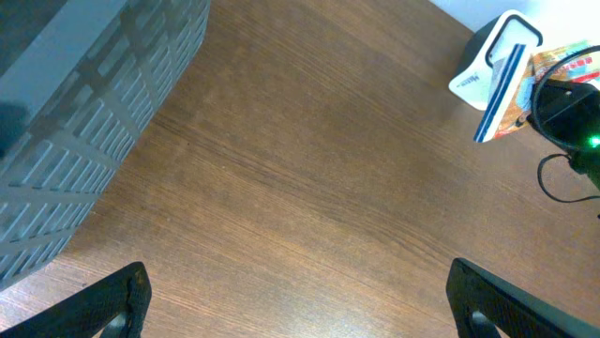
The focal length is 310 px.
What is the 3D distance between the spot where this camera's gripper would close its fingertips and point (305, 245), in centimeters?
31.9

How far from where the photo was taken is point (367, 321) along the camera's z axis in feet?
1.364

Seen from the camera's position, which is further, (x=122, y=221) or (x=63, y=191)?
(x=122, y=221)

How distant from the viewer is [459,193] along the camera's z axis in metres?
0.491

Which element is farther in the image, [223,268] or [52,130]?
[223,268]

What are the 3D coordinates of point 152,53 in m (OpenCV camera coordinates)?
(-0.112, -0.088, 0.227)

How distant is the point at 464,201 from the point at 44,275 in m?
0.570

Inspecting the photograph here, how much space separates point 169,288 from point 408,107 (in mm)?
426

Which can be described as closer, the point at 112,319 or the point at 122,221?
the point at 112,319

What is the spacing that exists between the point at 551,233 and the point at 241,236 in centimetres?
54.2

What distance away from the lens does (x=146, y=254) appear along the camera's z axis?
0.353 meters

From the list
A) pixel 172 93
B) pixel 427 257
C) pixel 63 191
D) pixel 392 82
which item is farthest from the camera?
pixel 392 82

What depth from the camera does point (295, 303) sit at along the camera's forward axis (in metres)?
0.393

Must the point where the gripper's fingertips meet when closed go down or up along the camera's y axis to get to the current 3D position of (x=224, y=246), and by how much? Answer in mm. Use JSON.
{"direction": "down", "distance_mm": 62}

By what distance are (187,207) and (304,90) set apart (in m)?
0.226

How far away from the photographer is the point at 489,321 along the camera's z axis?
3.03 inches

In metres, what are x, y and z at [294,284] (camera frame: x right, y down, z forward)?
(-0.008, 0.149, 0.396)

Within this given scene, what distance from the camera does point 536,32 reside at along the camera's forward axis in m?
0.466

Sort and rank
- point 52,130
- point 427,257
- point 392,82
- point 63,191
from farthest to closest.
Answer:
point 392,82 > point 427,257 > point 63,191 > point 52,130

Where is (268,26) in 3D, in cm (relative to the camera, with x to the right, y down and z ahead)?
(-4.7, -20.8, 44.1)

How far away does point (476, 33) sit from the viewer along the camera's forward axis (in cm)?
51.9

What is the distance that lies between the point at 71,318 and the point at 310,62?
0.436m

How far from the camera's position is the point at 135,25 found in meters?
0.177

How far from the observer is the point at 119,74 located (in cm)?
19.3

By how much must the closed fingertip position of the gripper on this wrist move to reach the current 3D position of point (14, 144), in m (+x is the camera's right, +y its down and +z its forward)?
(-0.098, -0.043, 0.009)

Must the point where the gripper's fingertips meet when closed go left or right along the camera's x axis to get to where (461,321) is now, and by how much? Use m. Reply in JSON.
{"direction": "right", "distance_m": 0.048}

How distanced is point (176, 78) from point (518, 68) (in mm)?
423
